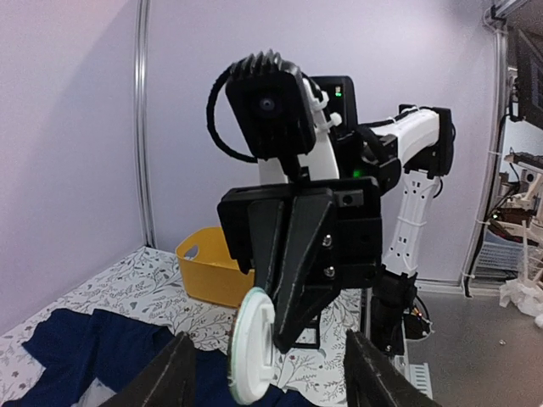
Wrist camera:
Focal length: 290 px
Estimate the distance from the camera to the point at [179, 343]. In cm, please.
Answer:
Roughly 8.1 cm
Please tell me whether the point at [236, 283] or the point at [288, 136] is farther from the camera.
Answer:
The point at [236, 283]
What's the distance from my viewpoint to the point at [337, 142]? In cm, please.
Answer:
Roughly 22.3 cm
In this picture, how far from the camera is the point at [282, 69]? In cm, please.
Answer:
Roughly 11.8 cm
